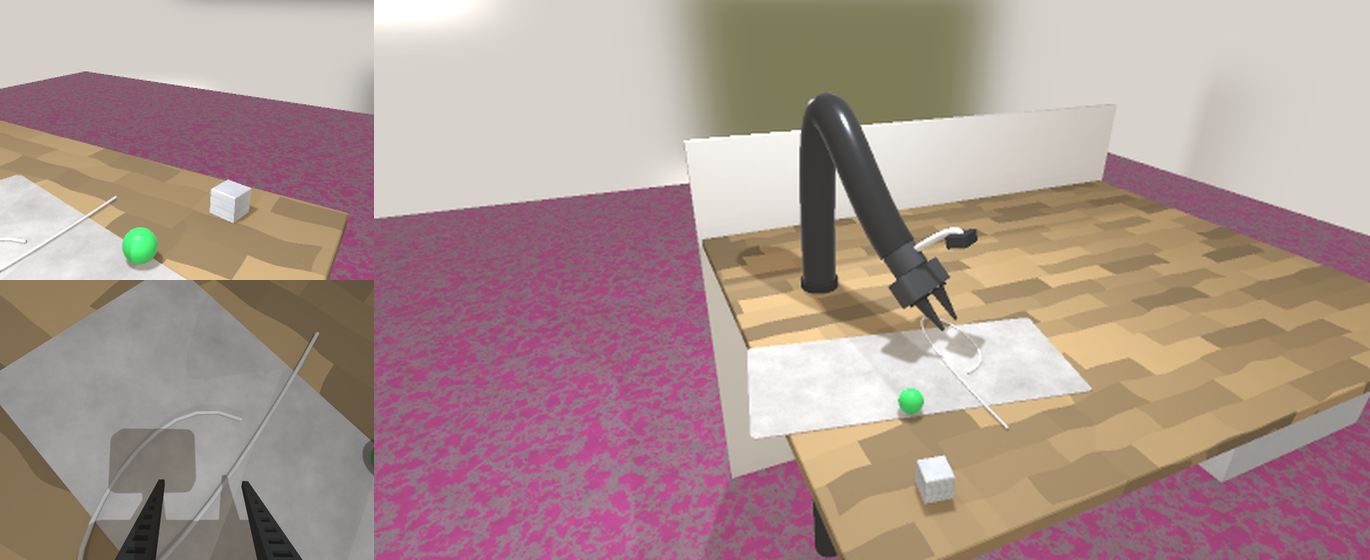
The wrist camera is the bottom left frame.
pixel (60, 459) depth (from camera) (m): 0.202
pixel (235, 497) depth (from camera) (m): 0.207
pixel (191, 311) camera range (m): 0.262
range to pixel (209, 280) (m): 0.280
